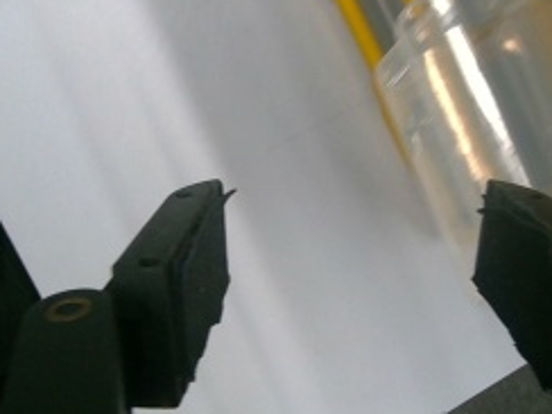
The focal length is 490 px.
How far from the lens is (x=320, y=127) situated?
0.424m

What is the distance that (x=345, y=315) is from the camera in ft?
1.393

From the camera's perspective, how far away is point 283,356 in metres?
0.419

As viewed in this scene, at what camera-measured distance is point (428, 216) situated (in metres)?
0.430

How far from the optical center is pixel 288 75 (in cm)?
42.1

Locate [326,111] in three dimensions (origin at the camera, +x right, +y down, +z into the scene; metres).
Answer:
(0.045, -0.082, 0.424)

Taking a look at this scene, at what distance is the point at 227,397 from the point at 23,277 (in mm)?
200

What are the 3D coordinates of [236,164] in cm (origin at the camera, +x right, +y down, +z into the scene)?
(-3.2, -3.6, 41.7)

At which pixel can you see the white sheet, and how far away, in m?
(116, 80), 0.407 m

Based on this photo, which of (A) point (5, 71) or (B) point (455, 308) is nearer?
(A) point (5, 71)

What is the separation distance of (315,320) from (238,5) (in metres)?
0.275

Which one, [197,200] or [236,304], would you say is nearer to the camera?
[197,200]

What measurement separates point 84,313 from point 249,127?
35.7 centimetres

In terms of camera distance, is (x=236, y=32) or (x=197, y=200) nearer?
(x=197, y=200)

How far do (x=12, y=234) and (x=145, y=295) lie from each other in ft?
1.227

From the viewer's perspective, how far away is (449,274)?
434mm

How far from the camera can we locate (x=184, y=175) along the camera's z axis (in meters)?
0.413

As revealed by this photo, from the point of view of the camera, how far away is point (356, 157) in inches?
16.79
